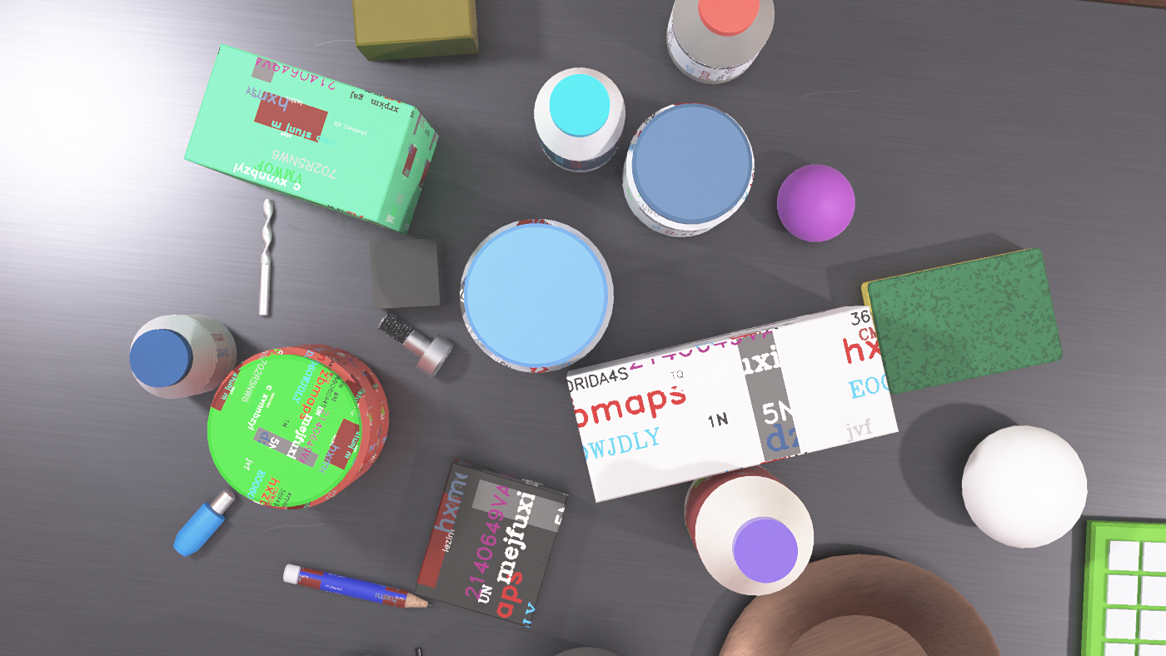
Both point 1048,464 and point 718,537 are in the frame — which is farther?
point 1048,464

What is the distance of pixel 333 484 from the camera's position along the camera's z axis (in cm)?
93.6

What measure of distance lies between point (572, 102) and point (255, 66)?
15.4 centimetres

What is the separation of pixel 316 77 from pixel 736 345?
25.1 centimetres

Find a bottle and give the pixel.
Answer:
[749, 529]

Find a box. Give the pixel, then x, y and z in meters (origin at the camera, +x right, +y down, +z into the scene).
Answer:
[312, 139], at (-0.130, -0.091, 0.899)

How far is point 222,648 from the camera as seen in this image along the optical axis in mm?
1055

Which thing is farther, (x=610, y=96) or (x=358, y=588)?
(x=358, y=588)

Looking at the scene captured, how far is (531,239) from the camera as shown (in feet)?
3.126

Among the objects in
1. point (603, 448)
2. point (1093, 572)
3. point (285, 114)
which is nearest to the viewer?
point (285, 114)

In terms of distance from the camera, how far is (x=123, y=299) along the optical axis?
3.456 feet

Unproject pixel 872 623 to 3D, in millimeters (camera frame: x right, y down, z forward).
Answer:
(163, 166, 1051)

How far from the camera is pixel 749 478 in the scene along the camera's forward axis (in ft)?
3.073

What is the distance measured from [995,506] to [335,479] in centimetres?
35.0

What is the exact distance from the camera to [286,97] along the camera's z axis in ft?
2.950

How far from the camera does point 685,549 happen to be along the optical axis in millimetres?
1055

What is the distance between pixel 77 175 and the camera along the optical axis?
1.053m

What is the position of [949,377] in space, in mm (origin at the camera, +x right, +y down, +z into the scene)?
(201, 27, 1024)

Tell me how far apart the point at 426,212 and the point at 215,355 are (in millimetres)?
146
